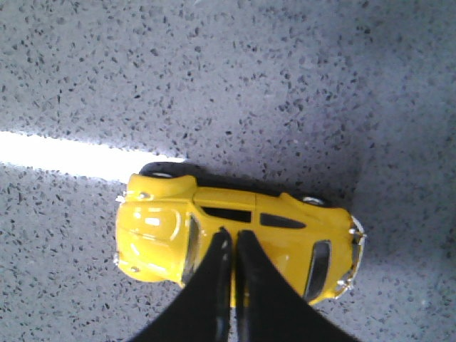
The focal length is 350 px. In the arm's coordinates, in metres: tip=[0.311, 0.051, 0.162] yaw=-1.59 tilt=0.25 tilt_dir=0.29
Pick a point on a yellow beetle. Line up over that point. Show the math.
Yellow beetle: at (169, 216)
Going straight down, the gripper lands at: (239, 214)
Error right in the image ≈ -0.027 m
Error up in the image ≈ 0.008 m
Image right, in the arm's axes = (cos(yaw), sin(yaw)) = (cos(-1.59), sin(-1.59)) = (-0.019, -1.000)
Image up, in the arm's axes = (-sin(yaw), cos(yaw)) = (1.000, -0.019)
Move = error right × image right + error up × image up = -0.027 × (-0.019, -1.000) + 0.008 × (1.000, -0.019) = (0.009, 0.027) m
New position = tip + move = (0.311, 0.051) + (0.009, 0.027) = (0.320, 0.078) m
Length of the move = √(0.009² + 0.027²) = 0.028 m
Lined up before moving (within 0.02 m)? 0.028 ≥ 0.02, so no
